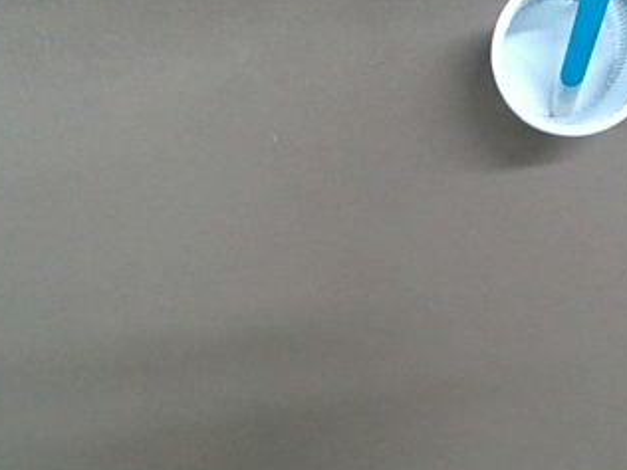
From the viewpoint of this photo, the marker at (584, 24) is 41 cm away.
Seen from the camera, the point at (413, 238) lies at a depth of 53 cm.
The range from the camera to the point at (272, 316) is 56 cm.
Along the camera's viewing axis, the point at (397, 355) is 55 cm out.
The real-world distance between the point at (272, 316) and the marker at (584, 24) is approximately 29 cm.
Looking through the camera, the point at (44, 197) is about 57 cm away.
